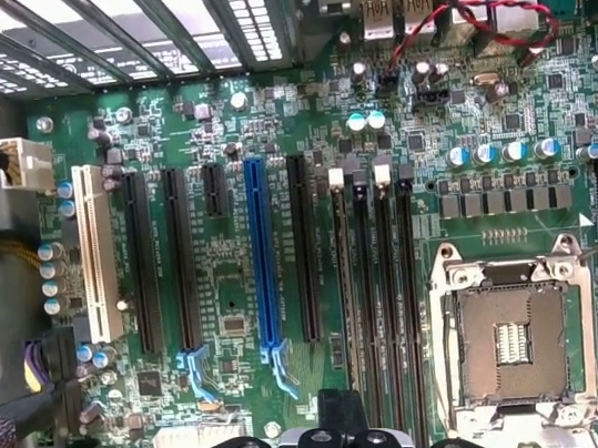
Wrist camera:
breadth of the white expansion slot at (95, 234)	1.5 centimeters
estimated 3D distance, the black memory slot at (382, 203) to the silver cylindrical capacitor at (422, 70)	6.2 centimeters
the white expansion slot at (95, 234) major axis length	8.5 centimeters
